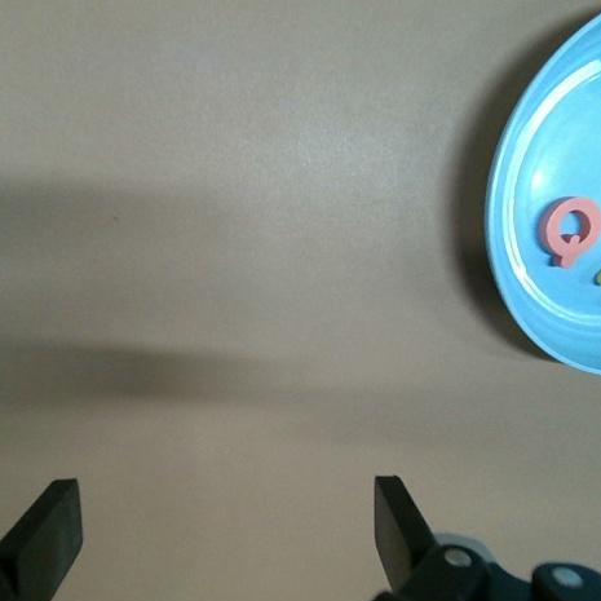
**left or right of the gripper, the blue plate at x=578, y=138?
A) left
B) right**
B) right

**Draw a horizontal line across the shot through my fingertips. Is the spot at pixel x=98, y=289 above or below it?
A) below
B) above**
B) above

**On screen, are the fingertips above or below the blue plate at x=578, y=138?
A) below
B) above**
A) below

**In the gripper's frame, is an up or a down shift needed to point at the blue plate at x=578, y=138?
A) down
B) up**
B) up

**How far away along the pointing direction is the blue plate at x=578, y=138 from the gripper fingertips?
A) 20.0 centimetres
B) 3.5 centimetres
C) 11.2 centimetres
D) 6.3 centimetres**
C) 11.2 centimetres

